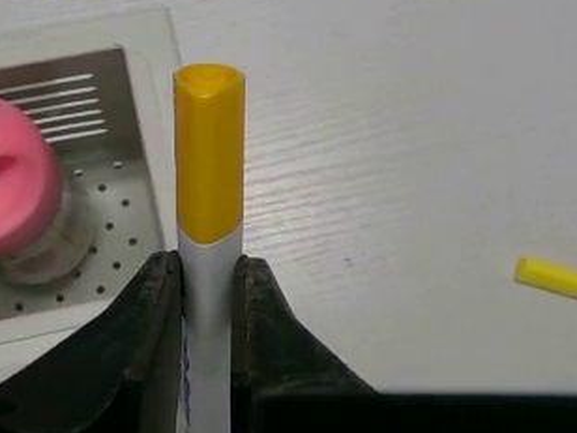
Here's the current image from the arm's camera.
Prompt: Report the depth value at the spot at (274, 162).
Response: ~356mm

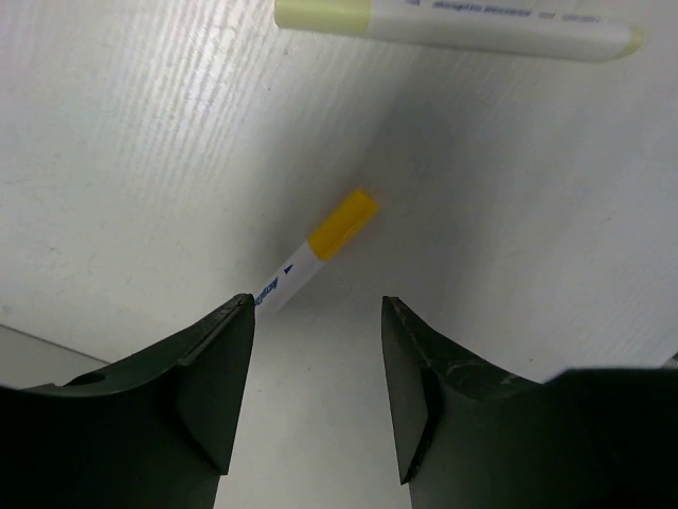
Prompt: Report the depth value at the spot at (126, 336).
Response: ~192mm

